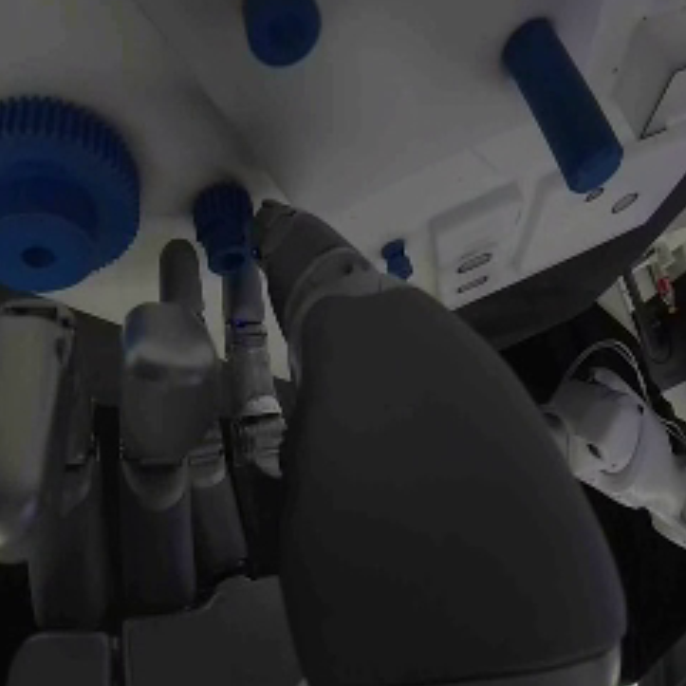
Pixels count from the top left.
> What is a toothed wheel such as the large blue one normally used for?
Transmitting rotational motion
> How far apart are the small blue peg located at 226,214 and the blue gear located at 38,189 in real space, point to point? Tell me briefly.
Best guess: 6.2 centimetres.
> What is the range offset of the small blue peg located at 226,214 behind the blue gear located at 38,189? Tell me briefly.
4.9 centimetres behind.
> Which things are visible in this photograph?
Robotic hand, blue gears, blue pegs, white panel, white robotic device
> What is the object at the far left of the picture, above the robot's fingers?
A large blue gear
